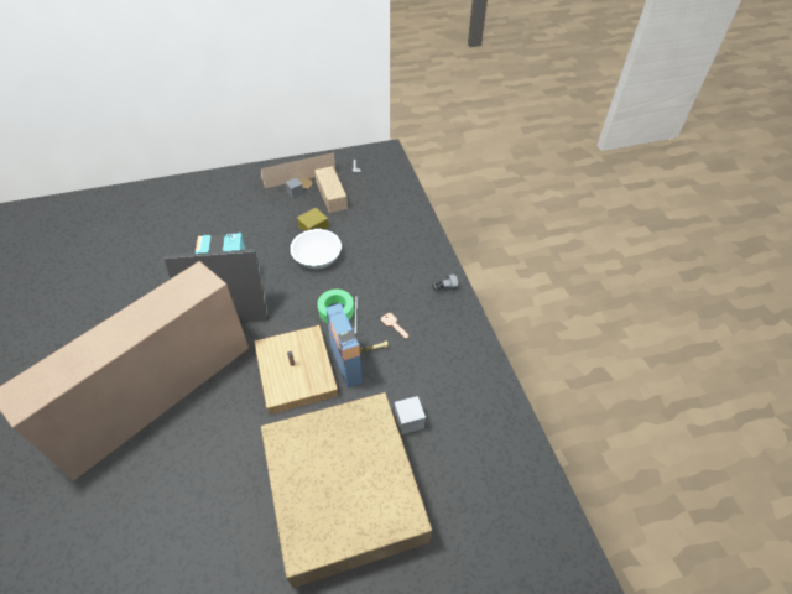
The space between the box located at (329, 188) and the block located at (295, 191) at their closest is 29mm.
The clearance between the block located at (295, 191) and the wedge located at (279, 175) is 18mm.
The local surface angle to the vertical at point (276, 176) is 0 deg.
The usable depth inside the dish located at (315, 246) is 16mm.
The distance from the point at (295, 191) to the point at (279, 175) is 47mm.
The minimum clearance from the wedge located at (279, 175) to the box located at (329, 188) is 18mm.
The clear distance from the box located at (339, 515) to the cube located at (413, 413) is 9mm.
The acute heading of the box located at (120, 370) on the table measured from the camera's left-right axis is 47 deg.
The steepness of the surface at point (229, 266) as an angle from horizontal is 72 deg.
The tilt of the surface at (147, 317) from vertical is 90 deg.
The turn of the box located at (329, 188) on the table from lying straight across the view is 70 deg.
